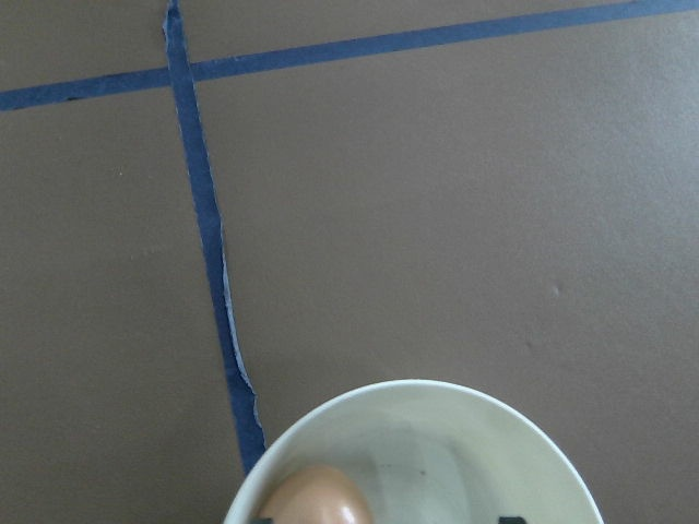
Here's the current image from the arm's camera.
**Need depth of the small tan-brown egg located at column 315, row 497 from the camera. Use a full sentence.**
The small tan-brown egg located at column 315, row 497 has a depth from the camera of 17 centimeters.

**How far off is the white round bowl located at column 415, row 407 from whoever took this picture? Use a full sentence.**
The white round bowl located at column 415, row 407 lies at roughly 18 centimeters from the camera.

**Between the spot at pixel column 47, row 409 and the spot at pixel column 580, row 16, what's closest to the camera? Use a full sentence.**
Between the spot at pixel column 580, row 16 and the spot at pixel column 47, row 409, the nearer to the camera turns out to be the spot at pixel column 47, row 409.

**Can you tell if the spot at pixel column 495, row 175 is more than 50 centimeters away from the camera?**
no

